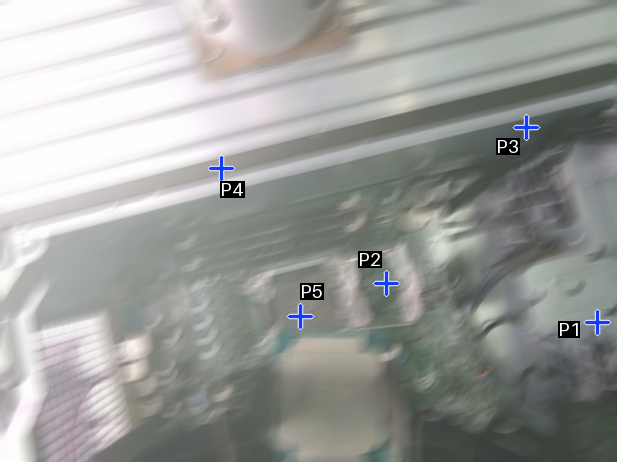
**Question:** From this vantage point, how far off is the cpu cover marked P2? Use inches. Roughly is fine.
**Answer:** ~14 inches.

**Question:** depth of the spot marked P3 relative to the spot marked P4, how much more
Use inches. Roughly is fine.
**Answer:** ~3 inches.

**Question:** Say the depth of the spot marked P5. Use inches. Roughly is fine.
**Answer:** ~13 inches.

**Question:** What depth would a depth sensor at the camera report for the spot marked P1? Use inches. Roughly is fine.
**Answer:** ~11 inches.

